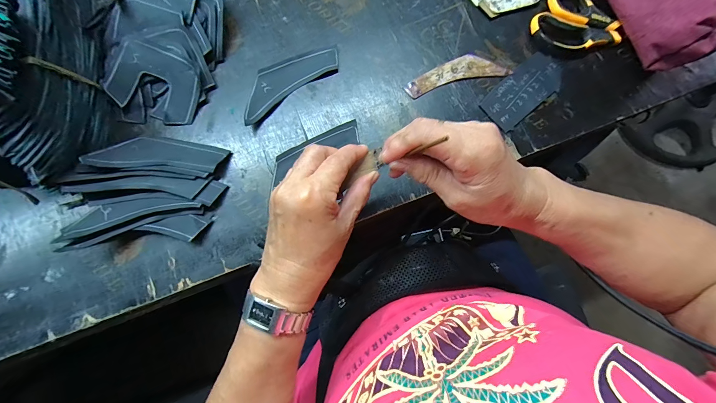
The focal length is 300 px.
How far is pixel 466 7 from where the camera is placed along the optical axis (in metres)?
0.381

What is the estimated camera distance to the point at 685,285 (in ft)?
0.797

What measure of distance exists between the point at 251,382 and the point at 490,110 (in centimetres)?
36.3

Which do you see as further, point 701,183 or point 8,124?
point 701,183

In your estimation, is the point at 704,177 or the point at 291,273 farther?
the point at 704,177

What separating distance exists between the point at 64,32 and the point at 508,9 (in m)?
0.495

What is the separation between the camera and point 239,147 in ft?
1.131

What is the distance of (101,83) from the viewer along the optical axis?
1.089 ft

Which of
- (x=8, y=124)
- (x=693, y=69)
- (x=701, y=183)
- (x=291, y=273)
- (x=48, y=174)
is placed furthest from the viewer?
(x=701, y=183)

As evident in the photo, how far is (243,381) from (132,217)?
0.668 feet

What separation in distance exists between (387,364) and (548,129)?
31.5 centimetres

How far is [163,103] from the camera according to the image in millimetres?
343

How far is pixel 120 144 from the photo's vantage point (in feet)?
1.057

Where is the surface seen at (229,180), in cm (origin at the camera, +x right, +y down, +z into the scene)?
(-14.4, -2.3, 33.8)

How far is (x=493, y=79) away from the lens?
0.364 metres

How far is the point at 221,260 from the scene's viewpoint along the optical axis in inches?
12.63

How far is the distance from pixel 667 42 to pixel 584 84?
0.263 ft

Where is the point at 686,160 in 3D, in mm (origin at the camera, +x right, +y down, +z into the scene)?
(1215, -151, 1115)

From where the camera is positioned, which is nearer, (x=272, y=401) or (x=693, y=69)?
(x=272, y=401)

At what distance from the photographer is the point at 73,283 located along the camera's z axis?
1.024ft

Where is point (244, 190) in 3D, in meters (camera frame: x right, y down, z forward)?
(-0.126, -0.012, 0.338)

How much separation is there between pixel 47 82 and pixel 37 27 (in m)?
0.050

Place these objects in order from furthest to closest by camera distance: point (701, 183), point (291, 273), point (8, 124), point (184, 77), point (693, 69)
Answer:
point (701, 183)
point (693, 69)
point (184, 77)
point (8, 124)
point (291, 273)
